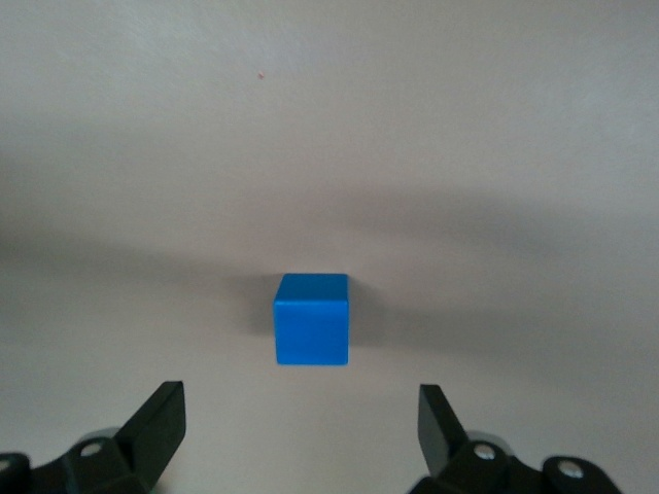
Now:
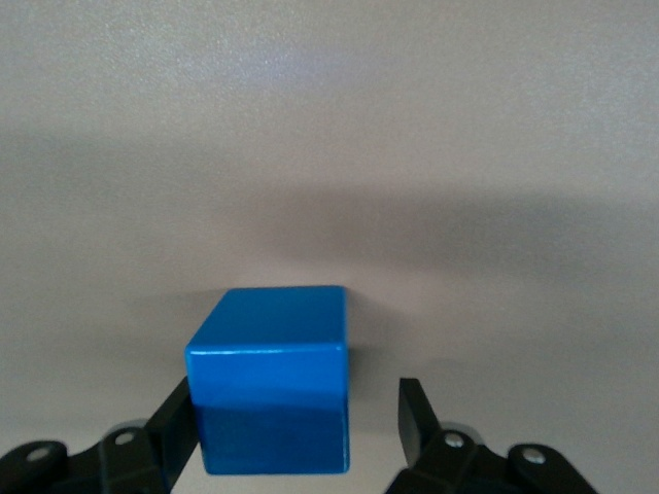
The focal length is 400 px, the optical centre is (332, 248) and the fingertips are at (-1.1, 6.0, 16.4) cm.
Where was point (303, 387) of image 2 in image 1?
[328, 321]
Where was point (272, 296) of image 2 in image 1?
[309, 278]
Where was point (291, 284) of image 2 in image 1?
[319, 272]
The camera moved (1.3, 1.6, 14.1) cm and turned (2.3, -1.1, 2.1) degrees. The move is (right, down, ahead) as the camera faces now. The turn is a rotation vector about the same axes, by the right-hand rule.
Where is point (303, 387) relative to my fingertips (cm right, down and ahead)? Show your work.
In image 1: (328, 321)
Lens distortion: small
With the camera's turn undone = (328, 321) rotated by (-2.3, 1.1, -2.1) degrees = (339, 338)
Shift in y = 338 − 387 = -49 px
Pixels from centre = 338 − 248 = 90 px
Depth = (focal length × move down − pixels from centre × move ahead) ÷ shift = (400 × 1.6 − 90 × 14.1) ÷ (-49) = (640 − 1269) ÷ (-49) = -629 ÷ (-49) = 12.8 cm
Right of the camera = (x − centre x) × depth ÷ focal length = (303 − 332) × 12.8 ÷ 400 = -0.9 cm
Down from the camera = (y − centre y) × depth ÷ focal length = (387 − 248) × 12.8 ÷ 400 = 4.4 cm
From the fingertips = (right, down, depth) − fingertips = (-0.9, 4.4, 12.8) − (-1.1, 6.0, 16.4) = (0.2, -1.6, -3.6) cm
Between the fingers? no
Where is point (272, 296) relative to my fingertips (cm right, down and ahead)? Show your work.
In image 1: (309, 278)
Lens distortion: small
With the camera's turn undone = (309, 278) rotated by (-2.3, 1.1, -2.1) degrees = (318, 295)
Shift in x = 318 − 272 = 46 px
Pixels from centre = 318 − 332 = -14 px
Depth = (focal length × move right − pixels from centre × move ahead) ÷ shift = (400 × 1.3 − (-14) × 14.1) ÷ 46 = (520 − (-197.4)) ÷ 46 = 717.4 ÷ 46 = 15.6 cm
Right of the camera = (x − centre x) × depth ÷ focal length = (272 − 332) × 15.6 ÷ 400 = -2.3 cm
Down from the camera = (y − centre y) × depth ÷ focal length = (296 − 248) × 15.6 ÷ 400 = 1.9 cm
From the fingertips = (right, down, depth) − fingertips = (-2.3, 1.9, 15.6) − (-1.1, 6.0, 16.4) = (-1.2, -4.1, -0.8) cm
Between the fingers? no
